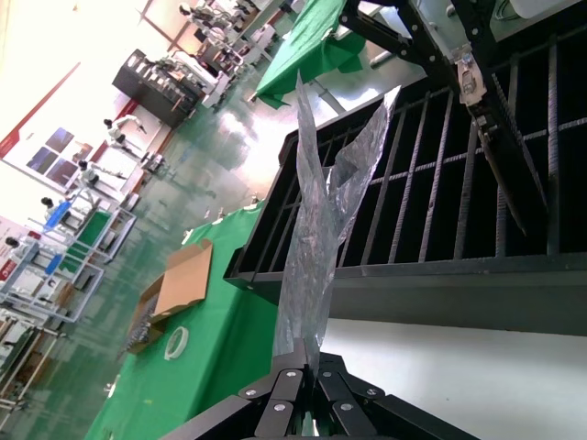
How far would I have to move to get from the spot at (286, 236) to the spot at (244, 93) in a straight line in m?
5.52 metres

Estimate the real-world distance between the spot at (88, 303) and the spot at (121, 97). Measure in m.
4.25 metres

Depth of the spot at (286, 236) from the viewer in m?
0.60 metres

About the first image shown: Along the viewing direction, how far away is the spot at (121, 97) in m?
7.46 metres

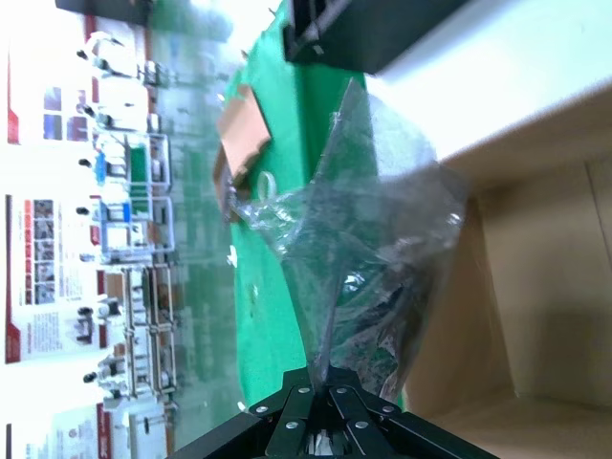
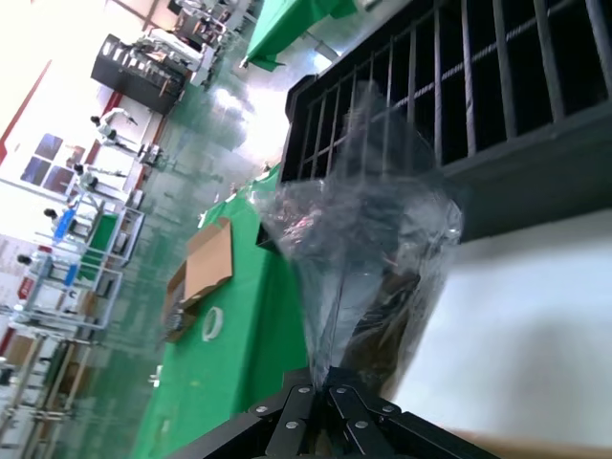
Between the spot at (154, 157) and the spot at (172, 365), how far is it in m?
6.85 metres

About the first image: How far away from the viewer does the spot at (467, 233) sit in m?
0.35 metres

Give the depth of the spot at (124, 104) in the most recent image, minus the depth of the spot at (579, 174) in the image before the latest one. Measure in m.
7.04 metres

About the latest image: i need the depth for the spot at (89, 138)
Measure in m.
7.03 metres

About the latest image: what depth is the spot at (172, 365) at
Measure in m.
1.17 metres

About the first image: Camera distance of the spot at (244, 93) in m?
5.68 metres

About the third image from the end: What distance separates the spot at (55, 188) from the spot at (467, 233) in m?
7.77 metres

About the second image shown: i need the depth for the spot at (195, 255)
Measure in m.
5.32 metres

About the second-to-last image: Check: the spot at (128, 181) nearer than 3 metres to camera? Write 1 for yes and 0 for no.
0

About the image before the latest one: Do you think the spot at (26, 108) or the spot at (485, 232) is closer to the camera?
the spot at (485, 232)

